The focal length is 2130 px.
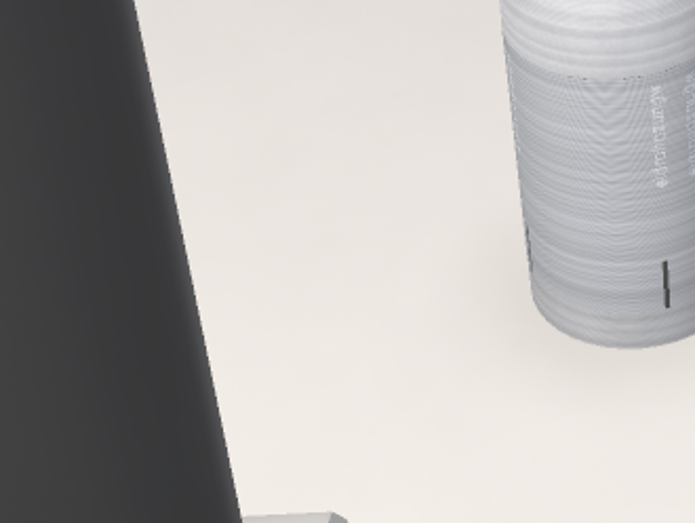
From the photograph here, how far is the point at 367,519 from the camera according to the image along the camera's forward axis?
63.9 cm

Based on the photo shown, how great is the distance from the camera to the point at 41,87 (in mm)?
334

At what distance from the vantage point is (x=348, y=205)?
2.496 ft

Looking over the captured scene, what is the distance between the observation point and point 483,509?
0.635 m

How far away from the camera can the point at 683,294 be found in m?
0.670

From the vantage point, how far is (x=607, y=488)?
24.99 inches

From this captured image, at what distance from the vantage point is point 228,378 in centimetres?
69.8

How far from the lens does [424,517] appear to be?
2.088 ft

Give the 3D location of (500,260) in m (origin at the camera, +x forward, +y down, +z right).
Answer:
(0.725, 0.000, 0.052)
